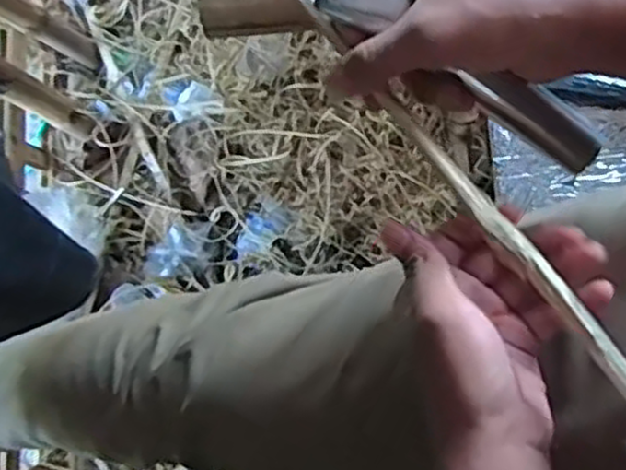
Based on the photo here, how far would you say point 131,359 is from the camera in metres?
0.569

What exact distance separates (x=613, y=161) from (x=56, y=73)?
0.989 meters

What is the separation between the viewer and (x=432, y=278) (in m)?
0.349

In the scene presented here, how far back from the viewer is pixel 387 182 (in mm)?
1087

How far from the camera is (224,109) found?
112.9 cm

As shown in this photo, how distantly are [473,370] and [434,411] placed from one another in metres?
0.032

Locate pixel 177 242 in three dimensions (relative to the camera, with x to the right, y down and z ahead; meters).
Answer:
(-0.187, 0.008, 1.138)

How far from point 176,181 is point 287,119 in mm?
187

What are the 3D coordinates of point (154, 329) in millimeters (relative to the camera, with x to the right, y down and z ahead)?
(-108, 66, 566)

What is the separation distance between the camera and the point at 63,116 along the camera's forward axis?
3.625 ft

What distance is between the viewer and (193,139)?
114.3cm

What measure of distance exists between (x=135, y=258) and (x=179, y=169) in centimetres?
14.8

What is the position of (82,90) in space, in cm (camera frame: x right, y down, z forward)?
(-35.1, -23.2, 125.3)

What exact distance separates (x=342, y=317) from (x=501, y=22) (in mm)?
205

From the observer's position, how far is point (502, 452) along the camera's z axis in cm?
32.4

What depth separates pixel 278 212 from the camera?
113.5 centimetres

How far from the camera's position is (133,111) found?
1184 millimetres
